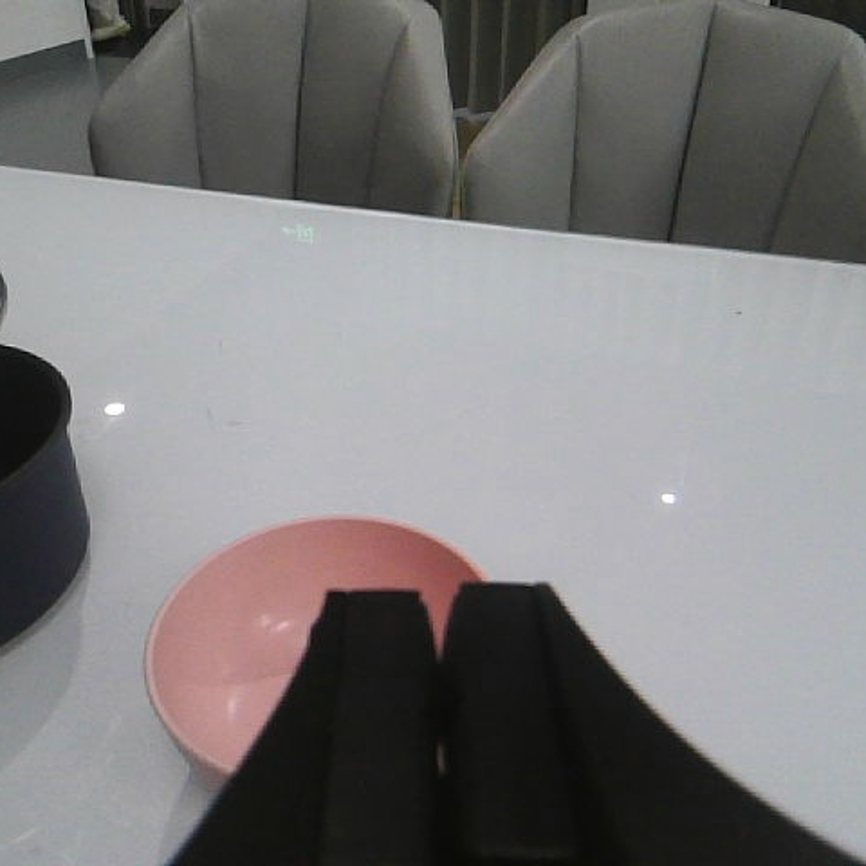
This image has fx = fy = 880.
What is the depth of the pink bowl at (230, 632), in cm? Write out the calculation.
Physical size ≈ 12.9 cm
Edge pixels: (155, 707), (421, 532)
Apparent size = √((421 − 155)² + (707 − 532)²) = 318 px
Distance = focal length × physical size ÷ apparent size = 880 × 12.9 ÷ 318 = 35.7 cm
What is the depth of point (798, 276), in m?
0.747
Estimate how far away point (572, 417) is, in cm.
56.4
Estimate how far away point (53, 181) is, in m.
0.957
